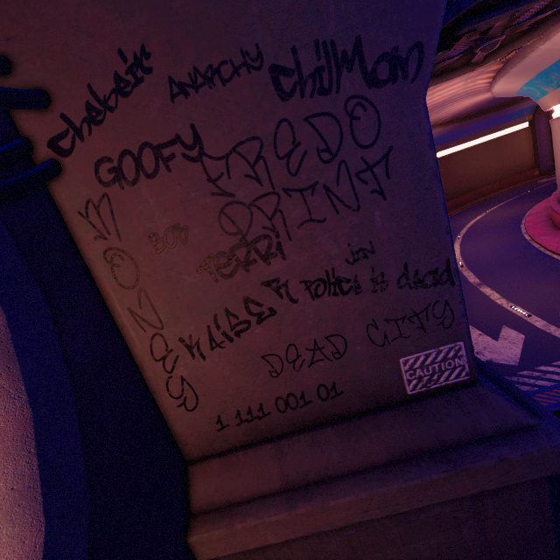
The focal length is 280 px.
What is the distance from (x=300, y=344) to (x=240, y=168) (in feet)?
7.95

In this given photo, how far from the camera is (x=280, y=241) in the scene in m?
3.56

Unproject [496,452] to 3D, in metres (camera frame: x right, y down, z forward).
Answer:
(2.75, 2.20, 3.56)

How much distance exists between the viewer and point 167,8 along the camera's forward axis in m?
2.98

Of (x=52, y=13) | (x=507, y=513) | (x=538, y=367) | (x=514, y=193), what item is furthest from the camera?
(x=514, y=193)

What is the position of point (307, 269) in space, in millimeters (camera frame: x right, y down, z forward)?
(359, -131, 3648)

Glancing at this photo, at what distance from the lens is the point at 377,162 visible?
3336 millimetres

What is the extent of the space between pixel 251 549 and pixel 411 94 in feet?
20.1

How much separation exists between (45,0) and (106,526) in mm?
5478

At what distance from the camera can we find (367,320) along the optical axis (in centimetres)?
381

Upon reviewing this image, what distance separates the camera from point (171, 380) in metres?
4.04

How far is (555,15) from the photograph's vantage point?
1012 centimetres

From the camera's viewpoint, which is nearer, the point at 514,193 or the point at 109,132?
the point at 109,132

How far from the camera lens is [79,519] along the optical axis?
2.32 meters

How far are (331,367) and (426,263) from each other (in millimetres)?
1905

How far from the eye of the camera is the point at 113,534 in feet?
9.29

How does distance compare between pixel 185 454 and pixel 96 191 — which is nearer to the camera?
pixel 96 191

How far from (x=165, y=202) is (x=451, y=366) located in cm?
445

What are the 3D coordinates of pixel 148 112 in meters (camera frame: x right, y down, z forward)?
(-1.52, -1.93, 3.22)

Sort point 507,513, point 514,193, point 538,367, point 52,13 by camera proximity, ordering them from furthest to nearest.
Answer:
point 514,193, point 538,367, point 507,513, point 52,13

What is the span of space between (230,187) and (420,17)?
272 centimetres

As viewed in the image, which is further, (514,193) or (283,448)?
(514,193)

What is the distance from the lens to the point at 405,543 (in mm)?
4184
